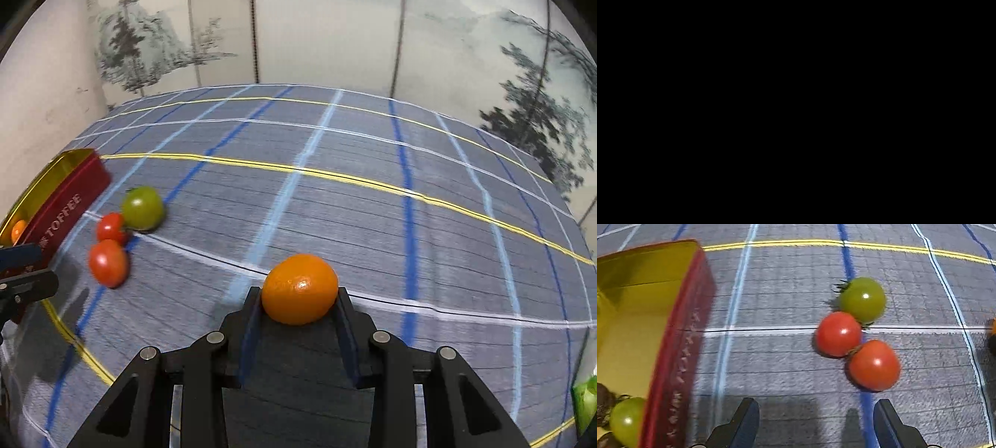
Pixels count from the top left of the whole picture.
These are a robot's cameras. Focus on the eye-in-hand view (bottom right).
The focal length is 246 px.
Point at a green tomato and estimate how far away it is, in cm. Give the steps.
Pixel: (863, 300)
Edges: (839, 283), (883, 313)
Size in pixels = √((883 - 839)² + (313 - 283)²) = 53 px
Physical size ≈ 3.9 cm
Depth = focal length · physical size / size in pixels = 246 · 3.9 / 53 = 18.1 cm
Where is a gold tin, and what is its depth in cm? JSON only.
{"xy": [614, 292], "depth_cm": 20.5}
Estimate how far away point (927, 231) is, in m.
0.281
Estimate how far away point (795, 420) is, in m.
0.152
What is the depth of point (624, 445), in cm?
11.2
